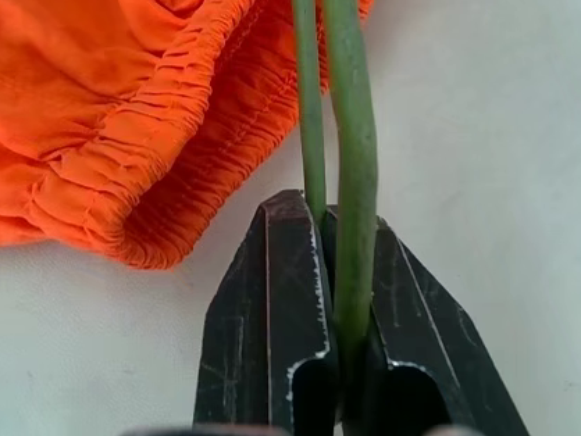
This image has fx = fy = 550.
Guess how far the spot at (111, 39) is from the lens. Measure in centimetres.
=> Depth: 11.6 cm.
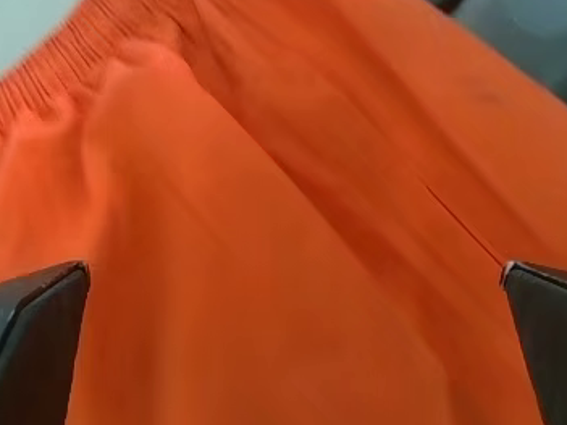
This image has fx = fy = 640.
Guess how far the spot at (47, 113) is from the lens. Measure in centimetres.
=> Depth: 20.6 cm.
